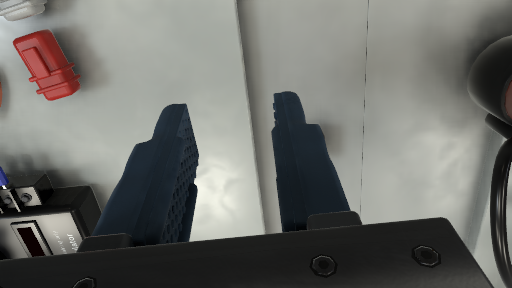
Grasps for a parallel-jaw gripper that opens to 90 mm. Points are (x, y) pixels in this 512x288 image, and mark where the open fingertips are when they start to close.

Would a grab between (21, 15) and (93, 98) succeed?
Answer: No

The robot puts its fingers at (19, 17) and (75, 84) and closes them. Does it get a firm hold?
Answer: No

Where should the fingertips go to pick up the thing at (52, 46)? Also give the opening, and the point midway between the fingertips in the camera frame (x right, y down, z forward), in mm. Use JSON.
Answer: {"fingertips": [[26, 73], [85, 51]], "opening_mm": 45, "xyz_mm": [-134, -54, 229]}

